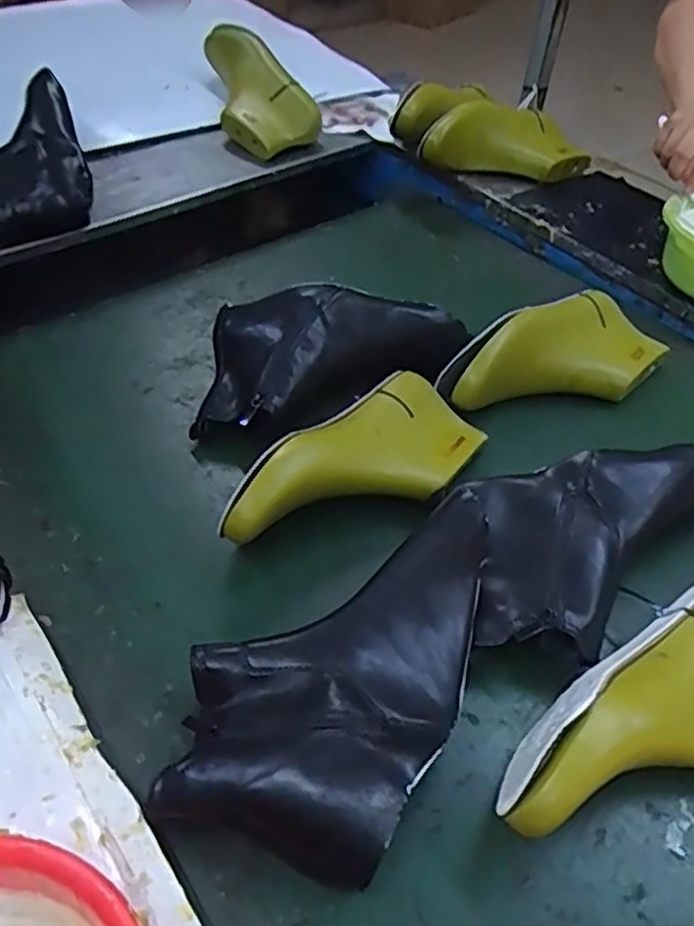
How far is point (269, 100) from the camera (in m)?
0.952
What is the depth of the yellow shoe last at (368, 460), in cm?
57.6
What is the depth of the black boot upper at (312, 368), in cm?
66.0
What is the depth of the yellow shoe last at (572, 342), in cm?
68.6
